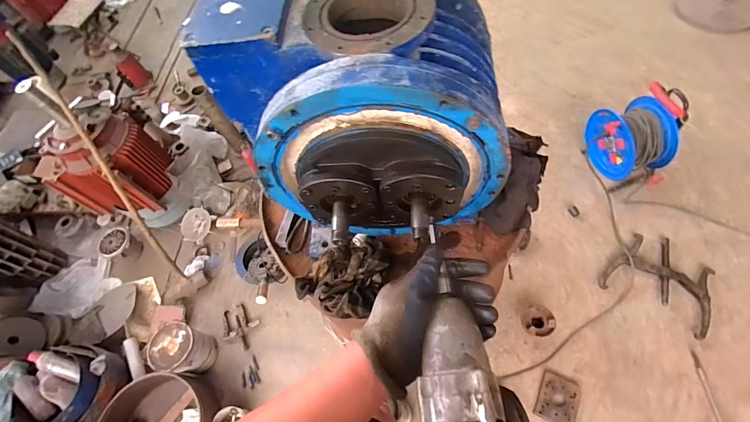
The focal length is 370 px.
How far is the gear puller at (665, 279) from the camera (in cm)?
148.1
